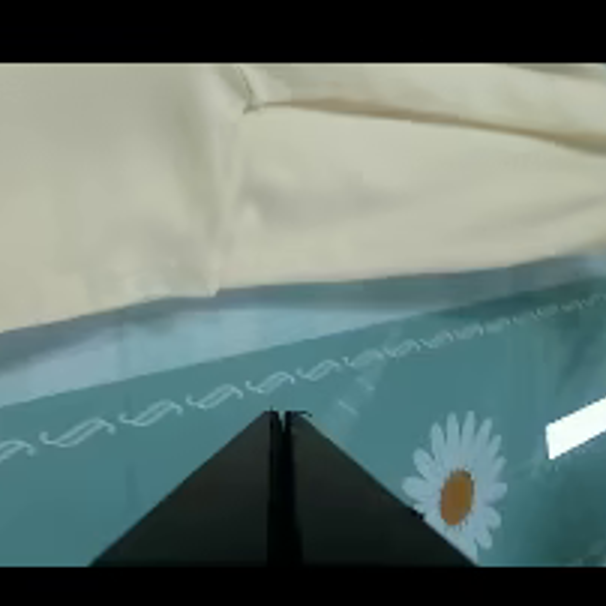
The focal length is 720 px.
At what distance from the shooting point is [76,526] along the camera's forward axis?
0.969ft

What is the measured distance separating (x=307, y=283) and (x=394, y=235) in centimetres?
7.1

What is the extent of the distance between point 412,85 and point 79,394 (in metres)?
0.252

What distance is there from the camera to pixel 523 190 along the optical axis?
504mm

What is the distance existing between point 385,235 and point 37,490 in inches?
9.10

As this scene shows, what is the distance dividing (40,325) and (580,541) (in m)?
0.493

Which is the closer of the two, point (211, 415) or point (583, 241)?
point (211, 415)

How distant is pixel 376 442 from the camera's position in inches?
16.50

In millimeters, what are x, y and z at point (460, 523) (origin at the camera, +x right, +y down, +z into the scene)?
(105, 147, 478)

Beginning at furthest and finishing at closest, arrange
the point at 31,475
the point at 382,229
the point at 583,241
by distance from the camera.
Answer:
the point at 583,241, the point at 382,229, the point at 31,475

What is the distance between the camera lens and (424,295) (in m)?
0.445

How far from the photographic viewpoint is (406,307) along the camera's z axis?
434 mm

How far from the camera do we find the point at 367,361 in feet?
1.351

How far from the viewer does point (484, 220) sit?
475 millimetres

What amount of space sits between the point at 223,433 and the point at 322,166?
14.4cm

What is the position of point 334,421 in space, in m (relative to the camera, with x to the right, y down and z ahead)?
(0.017, 0.065, 0.396)

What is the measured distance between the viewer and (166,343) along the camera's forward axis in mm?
322

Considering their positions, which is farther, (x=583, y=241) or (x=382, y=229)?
(x=583, y=241)

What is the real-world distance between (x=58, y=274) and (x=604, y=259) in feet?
1.540

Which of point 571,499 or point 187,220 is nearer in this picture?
point 187,220

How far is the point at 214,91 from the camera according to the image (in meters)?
0.323

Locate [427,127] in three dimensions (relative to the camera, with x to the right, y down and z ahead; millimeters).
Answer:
(73, -103, 426)

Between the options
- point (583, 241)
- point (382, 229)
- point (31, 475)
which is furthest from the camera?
point (583, 241)
